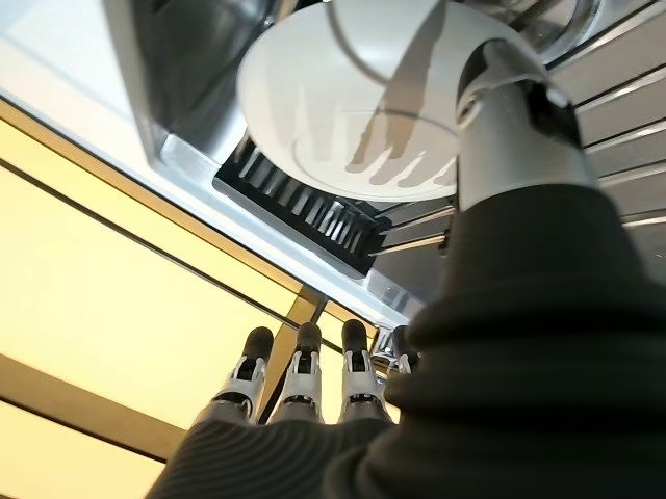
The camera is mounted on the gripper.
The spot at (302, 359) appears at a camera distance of 0.120 m.
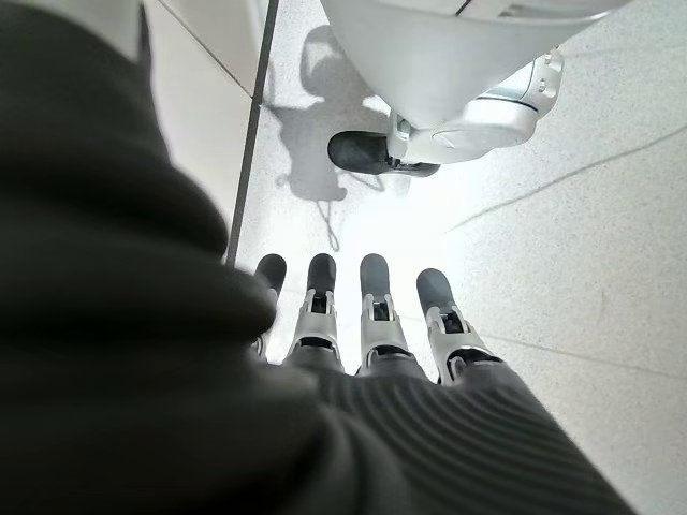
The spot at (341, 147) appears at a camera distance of 0.510 m.
